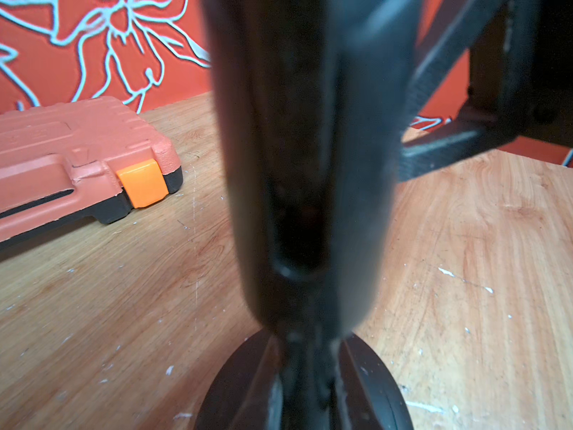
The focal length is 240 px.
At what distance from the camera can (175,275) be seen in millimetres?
209

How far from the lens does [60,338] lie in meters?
0.176

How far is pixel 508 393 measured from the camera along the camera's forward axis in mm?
141

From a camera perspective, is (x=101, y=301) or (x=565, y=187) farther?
(x=565, y=187)

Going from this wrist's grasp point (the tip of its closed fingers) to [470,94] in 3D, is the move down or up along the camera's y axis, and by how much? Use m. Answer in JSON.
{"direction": "up", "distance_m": 0.093}

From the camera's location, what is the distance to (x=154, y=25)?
458 millimetres

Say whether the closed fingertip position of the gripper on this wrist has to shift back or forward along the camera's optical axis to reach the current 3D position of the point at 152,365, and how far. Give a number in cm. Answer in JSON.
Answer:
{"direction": "forward", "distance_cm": 6.6}

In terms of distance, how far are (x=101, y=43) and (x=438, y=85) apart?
536mm

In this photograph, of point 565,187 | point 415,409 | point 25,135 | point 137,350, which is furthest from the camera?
point 565,187

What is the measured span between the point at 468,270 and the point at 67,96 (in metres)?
0.585

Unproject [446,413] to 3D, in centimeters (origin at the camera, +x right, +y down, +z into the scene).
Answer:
(9.4, 10.9, 13.7)

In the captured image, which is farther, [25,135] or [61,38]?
[61,38]

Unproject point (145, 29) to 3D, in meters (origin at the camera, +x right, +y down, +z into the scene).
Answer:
(-0.253, -0.314, 0.449)

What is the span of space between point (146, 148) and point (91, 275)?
0.114 metres

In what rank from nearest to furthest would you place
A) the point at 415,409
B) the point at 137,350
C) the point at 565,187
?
the point at 415,409
the point at 137,350
the point at 565,187

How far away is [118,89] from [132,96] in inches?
0.97

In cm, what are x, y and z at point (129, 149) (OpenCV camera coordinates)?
(-14.8, -5.8, 24.1)

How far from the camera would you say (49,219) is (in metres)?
0.211

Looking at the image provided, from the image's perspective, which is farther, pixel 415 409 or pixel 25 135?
pixel 25 135

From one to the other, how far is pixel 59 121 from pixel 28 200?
106 mm

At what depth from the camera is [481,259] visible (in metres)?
0.212

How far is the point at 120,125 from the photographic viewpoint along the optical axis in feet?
0.920

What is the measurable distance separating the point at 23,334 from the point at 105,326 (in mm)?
50

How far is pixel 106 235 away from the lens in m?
0.243

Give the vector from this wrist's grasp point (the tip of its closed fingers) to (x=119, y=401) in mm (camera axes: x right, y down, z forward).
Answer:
(-104, 52, 54)

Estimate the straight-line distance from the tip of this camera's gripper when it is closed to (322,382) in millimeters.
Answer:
27

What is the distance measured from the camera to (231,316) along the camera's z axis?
0.599 ft
